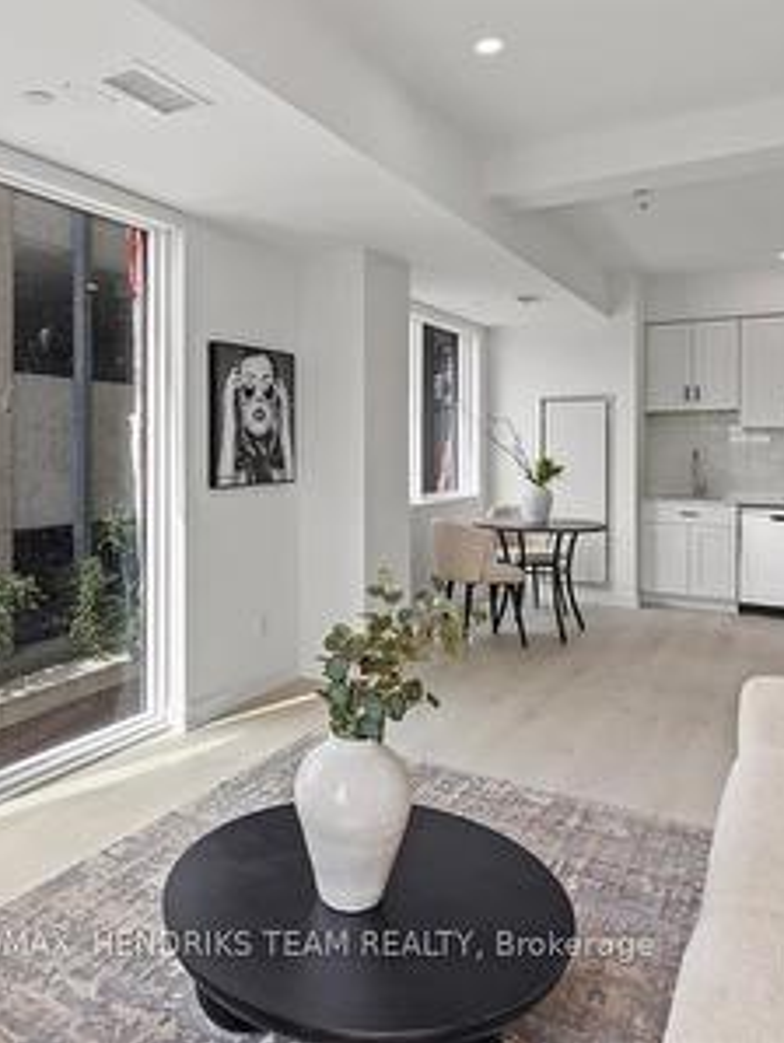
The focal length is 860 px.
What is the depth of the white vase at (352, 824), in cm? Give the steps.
Edges: (351, 738), (351, 914)
Real size ≈ 35.0 cm
Size in the image = 914 − 738 = 176 px
Depth = focal length × real size / size in the image = 860 × 35.0 / 176 = 171.0 cm
